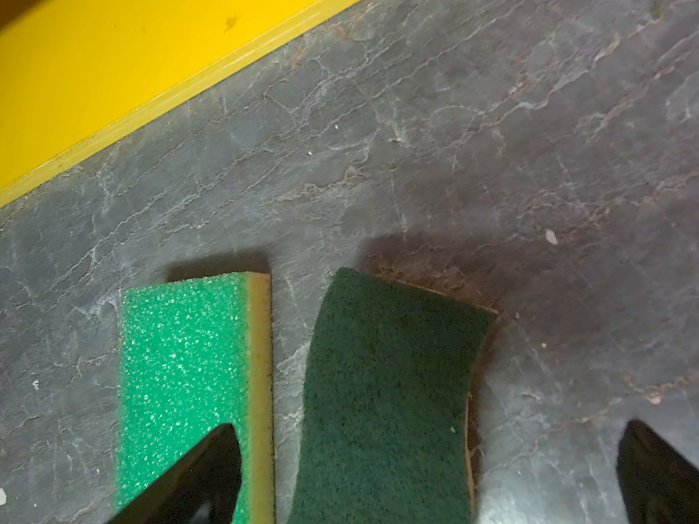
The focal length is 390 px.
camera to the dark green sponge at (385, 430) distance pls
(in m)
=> roughly 0.145 metres
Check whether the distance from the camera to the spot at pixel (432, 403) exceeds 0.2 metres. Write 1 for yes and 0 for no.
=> 0
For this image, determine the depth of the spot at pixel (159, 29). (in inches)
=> roughly 9.4 inches
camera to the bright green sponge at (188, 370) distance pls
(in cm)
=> roughly 19.3 centimetres
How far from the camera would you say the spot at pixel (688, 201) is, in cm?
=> roughly 12.4 centimetres
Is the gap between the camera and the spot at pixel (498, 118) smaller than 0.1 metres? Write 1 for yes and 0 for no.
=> 0
